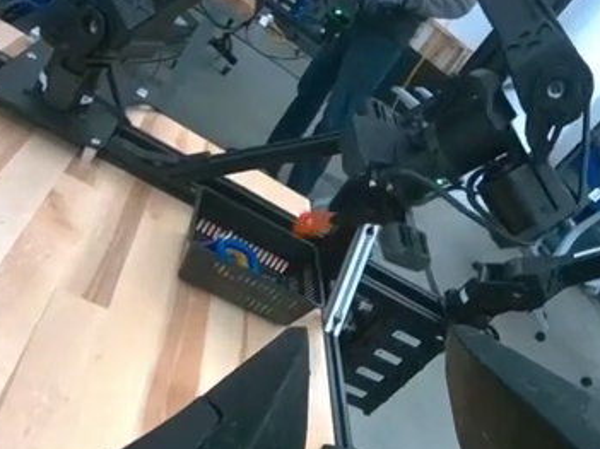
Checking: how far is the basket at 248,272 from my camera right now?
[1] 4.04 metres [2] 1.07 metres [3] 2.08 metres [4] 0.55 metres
[4] 0.55 metres
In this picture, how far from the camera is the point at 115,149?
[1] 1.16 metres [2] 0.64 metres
[2] 0.64 metres
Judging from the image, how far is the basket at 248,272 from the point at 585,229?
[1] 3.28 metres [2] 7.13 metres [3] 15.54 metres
[1] 3.28 metres
